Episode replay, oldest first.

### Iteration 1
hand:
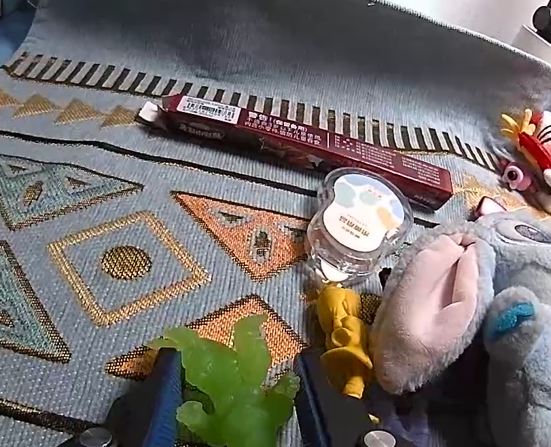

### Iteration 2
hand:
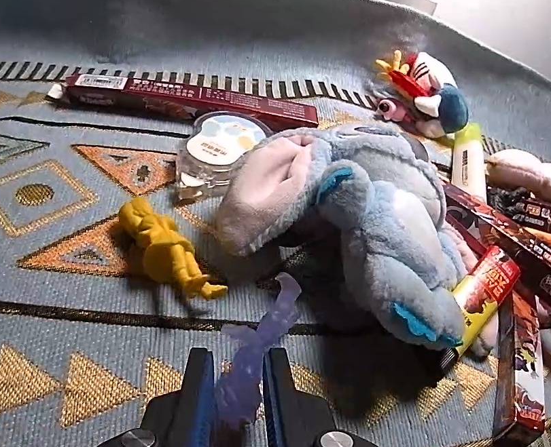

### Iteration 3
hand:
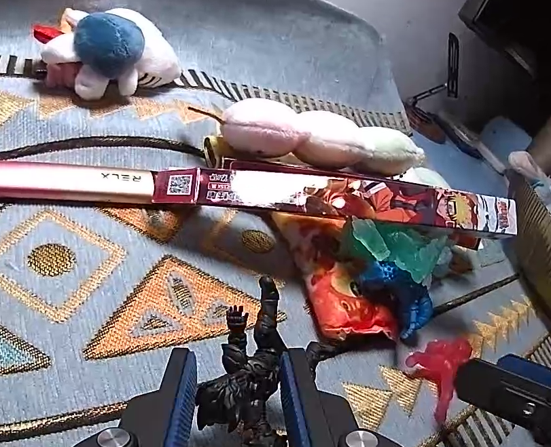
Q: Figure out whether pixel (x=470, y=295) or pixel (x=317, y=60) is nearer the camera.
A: pixel (x=470, y=295)
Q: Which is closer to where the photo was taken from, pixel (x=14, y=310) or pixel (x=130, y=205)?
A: pixel (x=14, y=310)
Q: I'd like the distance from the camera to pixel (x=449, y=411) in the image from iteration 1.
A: Close to 14.1 centimeters.
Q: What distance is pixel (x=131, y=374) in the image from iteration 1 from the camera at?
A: 11.8 centimeters.
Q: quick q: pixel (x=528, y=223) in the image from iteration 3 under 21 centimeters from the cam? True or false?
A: false
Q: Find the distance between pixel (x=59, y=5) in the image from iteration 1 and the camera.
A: Looks like 22.2 centimeters.
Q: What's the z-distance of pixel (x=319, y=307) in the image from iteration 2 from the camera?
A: The camera is 17.4 centimeters from pixel (x=319, y=307) in the image from iteration 2.
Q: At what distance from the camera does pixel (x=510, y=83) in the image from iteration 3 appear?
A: 67.1 centimeters.
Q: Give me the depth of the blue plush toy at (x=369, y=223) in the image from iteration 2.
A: I'd estimate 15.6 centimeters.
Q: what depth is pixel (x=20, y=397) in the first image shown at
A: Estimated at 9.9 centimeters.
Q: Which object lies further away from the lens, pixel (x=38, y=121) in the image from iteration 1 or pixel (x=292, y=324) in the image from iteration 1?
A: Pixel (x=38, y=121) in the image from iteration 1 is further.
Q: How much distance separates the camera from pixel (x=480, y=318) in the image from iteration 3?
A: That's 25.9 centimeters.
